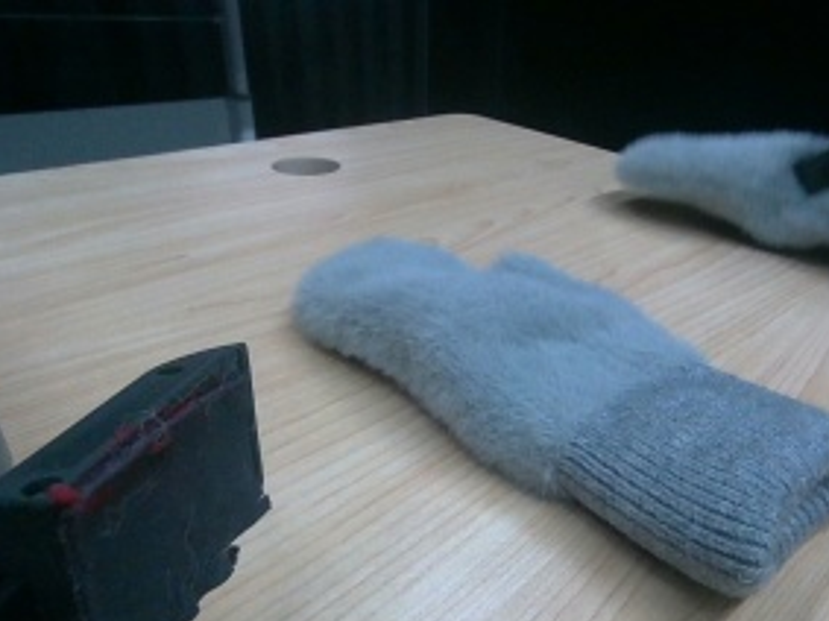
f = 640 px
Input: To correct an aim that landed on the labelled mitten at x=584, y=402 when the ribbed knit cuff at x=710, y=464 was the target, which way in the image should it move, left or right?
Output: right
Input: If the ribbed knit cuff is struck on the side facing away from the labelled mitten, which way does it get knocked from the camera's view, left or right?
Output: left
